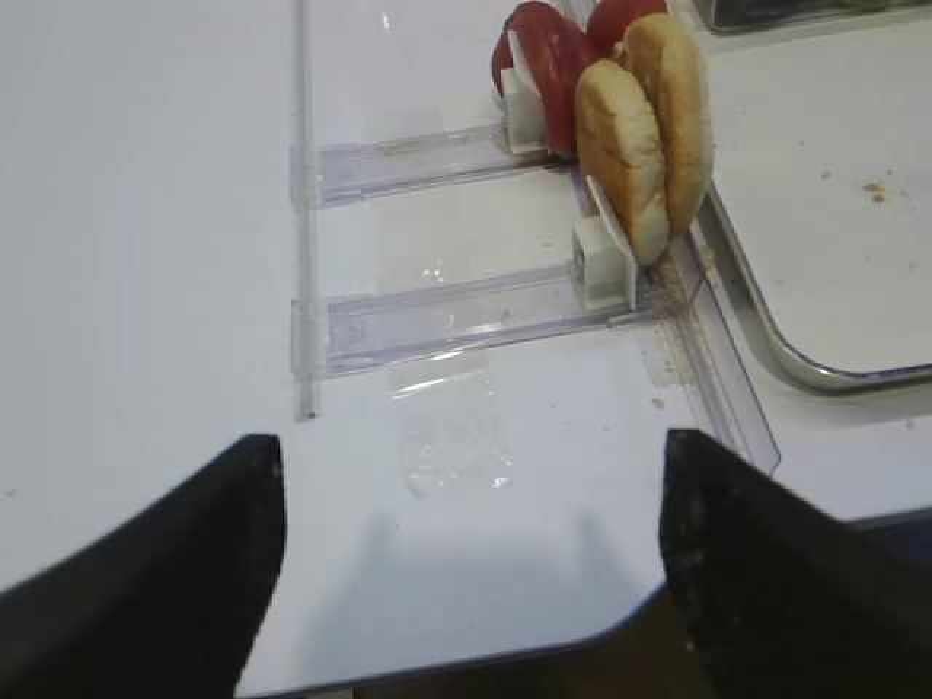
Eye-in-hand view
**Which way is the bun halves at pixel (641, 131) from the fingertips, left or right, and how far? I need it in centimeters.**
6.5 centimeters to the right

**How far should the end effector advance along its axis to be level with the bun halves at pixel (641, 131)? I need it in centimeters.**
16.9 centimeters

